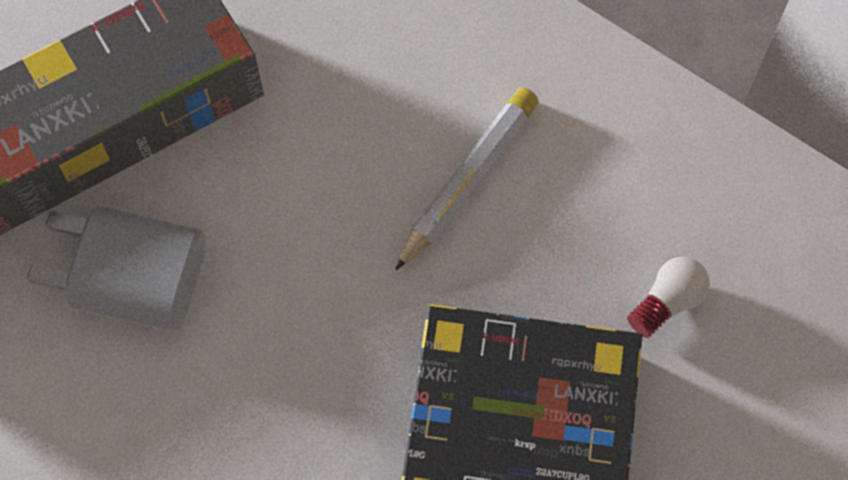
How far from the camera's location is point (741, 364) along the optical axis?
1.887 ft

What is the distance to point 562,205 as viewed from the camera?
1.962 ft

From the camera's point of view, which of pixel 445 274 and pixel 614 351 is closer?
pixel 614 351

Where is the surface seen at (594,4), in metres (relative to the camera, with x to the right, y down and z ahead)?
(0.133, -0.184, 1.201)

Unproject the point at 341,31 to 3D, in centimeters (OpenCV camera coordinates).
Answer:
(-3.4, -8.5, 62.5)

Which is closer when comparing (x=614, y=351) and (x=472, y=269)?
(x=614, y=351)

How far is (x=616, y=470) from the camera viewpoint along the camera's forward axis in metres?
0.534

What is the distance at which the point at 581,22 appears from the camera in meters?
0.627

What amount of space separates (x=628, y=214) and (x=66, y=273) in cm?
21.5

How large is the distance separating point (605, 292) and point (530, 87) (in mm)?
91

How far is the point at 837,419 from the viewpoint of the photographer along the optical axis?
568 millimetres

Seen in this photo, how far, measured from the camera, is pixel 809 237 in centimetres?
59.3

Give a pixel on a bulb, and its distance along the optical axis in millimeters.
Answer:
(671, 294), 567 millimeters

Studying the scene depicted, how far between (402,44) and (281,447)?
0.563 ft

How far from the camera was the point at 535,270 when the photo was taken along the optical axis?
0.589 m

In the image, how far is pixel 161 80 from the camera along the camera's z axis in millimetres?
576

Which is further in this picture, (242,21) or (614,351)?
(242,21)

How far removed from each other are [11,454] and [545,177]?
8.94 inches
